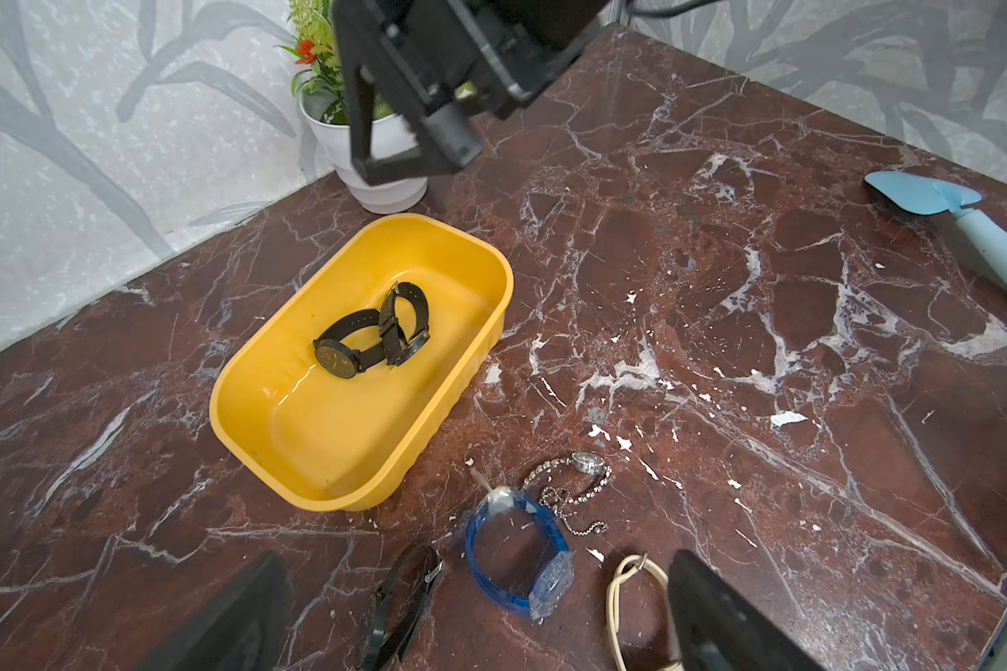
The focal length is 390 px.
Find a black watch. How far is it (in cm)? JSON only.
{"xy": [398, 345], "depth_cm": 33.6}
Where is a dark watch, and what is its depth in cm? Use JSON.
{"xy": [387, 640], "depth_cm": 26.3}
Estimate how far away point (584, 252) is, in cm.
42.6
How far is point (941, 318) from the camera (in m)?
0.352
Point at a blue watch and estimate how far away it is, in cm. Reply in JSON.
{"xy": [504, 499], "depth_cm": 29.3}
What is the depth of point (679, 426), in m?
0.324
